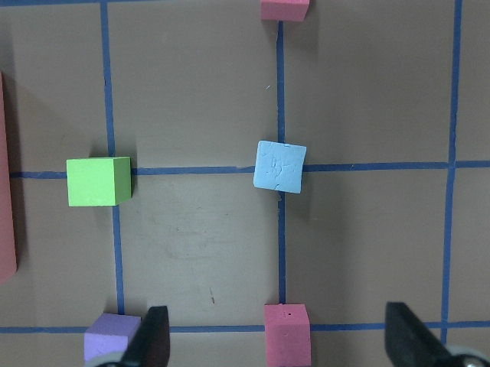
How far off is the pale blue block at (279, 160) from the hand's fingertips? Around 29.9 centimeters.
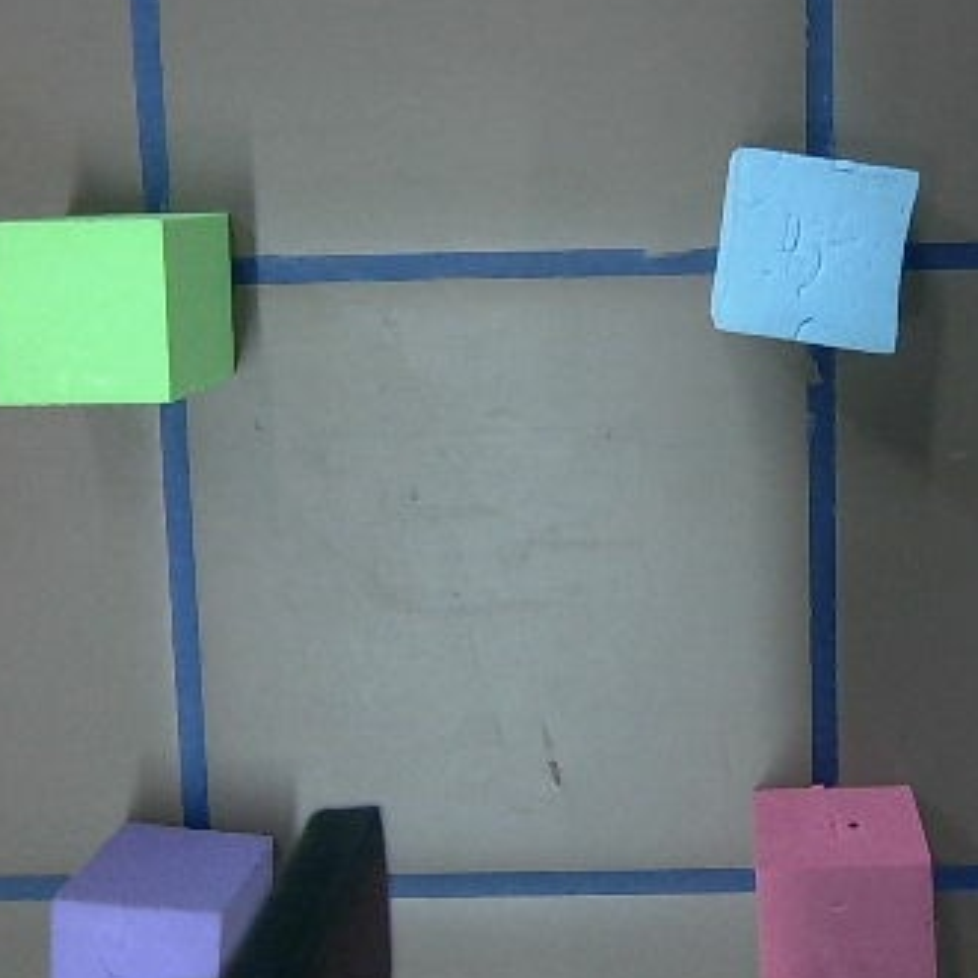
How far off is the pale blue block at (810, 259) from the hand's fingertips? Around 29.3 centimeters.
